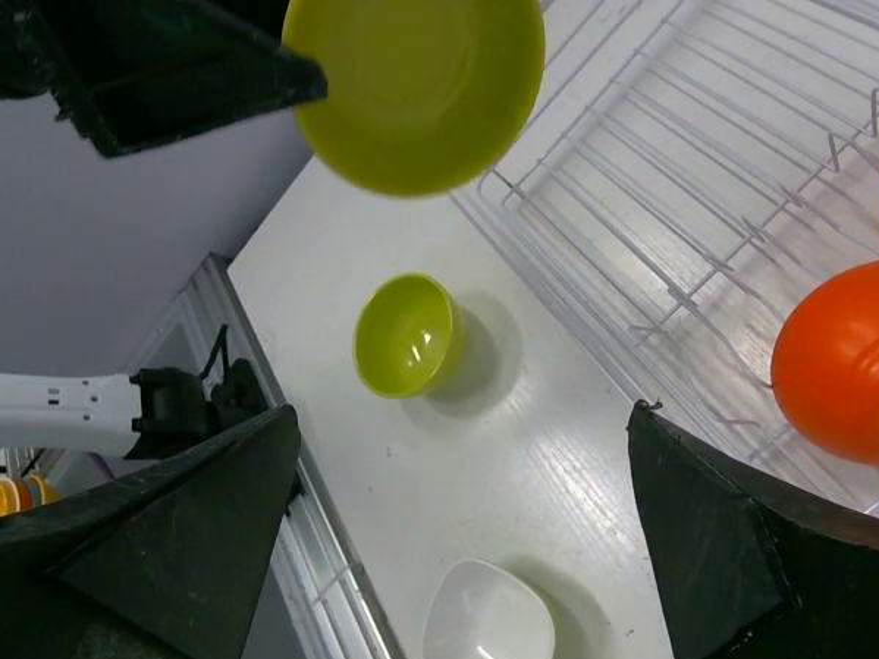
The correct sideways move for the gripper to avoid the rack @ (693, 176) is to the left.
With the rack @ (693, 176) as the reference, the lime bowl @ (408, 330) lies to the left in the picture.
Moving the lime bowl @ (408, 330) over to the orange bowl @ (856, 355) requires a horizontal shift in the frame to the right.
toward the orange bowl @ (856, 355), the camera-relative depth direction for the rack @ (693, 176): closer
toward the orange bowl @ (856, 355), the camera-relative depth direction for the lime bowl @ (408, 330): closer
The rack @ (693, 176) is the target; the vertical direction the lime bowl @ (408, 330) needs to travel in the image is up.
